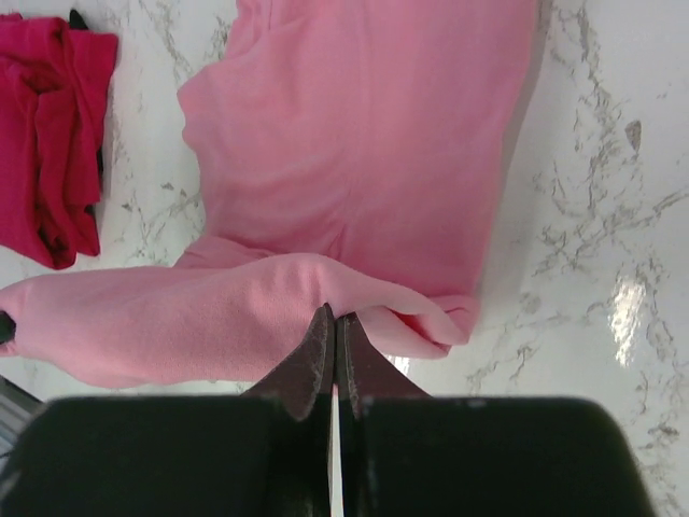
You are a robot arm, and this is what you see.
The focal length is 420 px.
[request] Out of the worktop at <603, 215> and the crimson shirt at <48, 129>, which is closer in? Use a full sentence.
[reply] Of the worktop at <603, 215> and the crimson shirt at <48, 129>, nearest the camera position is the worktop.
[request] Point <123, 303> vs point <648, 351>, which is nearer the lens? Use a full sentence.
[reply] In this photo, of point <123, 303> and point <648, 351>, the one closer to the camera is point <123, 303>.
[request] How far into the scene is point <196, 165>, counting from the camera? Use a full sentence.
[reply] Point <196, 165> sits 37.0 centimetres from the camera.
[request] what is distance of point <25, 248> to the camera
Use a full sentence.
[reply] Measured from the camera, point <25, 248> is 41.8 centimetres away.
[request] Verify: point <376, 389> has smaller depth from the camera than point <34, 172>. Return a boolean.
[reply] true
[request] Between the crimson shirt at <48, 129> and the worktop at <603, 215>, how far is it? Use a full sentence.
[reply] The distance of the worktop at <603, 215> from the crimson shirt at <48, 129> is about 45.3 centimetres.
